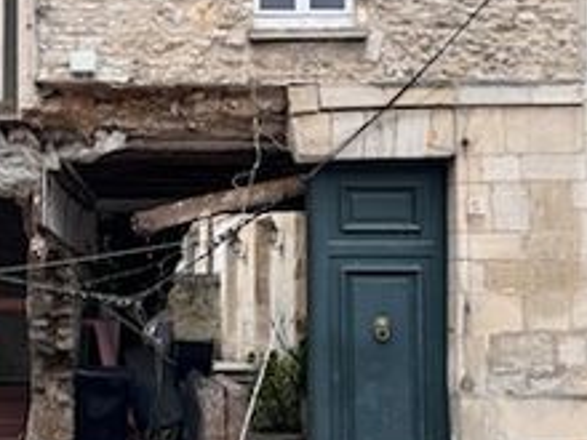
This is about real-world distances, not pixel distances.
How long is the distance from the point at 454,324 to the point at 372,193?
1115 millimetres

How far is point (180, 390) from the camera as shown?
12067mm

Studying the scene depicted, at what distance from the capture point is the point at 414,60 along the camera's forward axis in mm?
8521

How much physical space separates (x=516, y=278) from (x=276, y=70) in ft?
7.38

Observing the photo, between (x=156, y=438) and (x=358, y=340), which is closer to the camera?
(x=358, y=340)

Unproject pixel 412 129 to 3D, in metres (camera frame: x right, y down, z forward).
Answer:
(0.84, -0.65, 8.47)

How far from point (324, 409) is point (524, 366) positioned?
142 cm

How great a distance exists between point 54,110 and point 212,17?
1329 mm

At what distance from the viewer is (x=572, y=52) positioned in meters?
8.61

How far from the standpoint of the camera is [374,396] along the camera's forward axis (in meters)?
8.44

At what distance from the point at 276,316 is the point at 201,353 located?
21.7 ft

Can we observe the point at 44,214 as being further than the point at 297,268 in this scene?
No

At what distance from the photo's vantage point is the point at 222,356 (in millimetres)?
24655

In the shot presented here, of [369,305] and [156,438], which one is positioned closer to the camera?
[369,305]

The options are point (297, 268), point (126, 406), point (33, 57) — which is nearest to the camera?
point (33, 57)

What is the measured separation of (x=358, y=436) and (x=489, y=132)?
2362 mm

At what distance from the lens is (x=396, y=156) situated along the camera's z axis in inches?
334

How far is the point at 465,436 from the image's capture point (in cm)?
821

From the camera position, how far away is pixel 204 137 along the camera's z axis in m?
8.62

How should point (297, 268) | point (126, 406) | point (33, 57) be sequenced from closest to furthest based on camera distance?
point (33, 57) → point (126, 406) → point (297, 268)

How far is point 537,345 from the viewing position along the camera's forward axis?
27.3 ft

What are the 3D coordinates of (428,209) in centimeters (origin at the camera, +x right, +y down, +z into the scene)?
(97, -8, 865)

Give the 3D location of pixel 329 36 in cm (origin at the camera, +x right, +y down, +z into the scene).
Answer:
(25, -133, 848)
